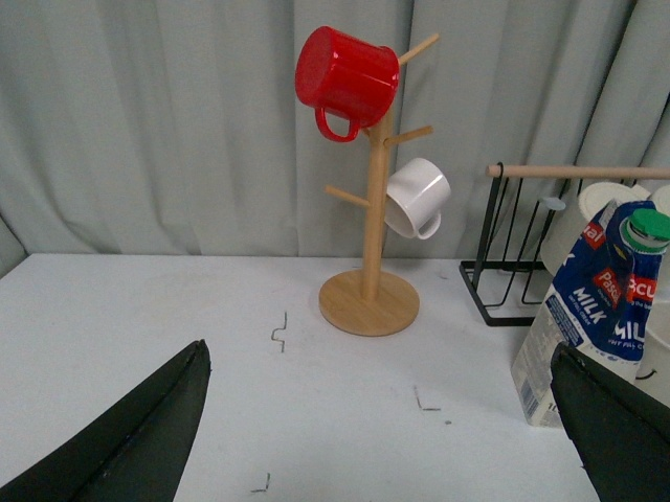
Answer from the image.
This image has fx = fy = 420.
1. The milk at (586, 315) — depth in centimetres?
33cm
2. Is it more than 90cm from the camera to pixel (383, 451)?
no
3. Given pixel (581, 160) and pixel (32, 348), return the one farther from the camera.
pixel (581, 160)
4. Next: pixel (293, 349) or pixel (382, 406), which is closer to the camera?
pixel (382, 406)
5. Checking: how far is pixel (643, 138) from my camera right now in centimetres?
51cm
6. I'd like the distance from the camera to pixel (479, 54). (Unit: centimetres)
44cm
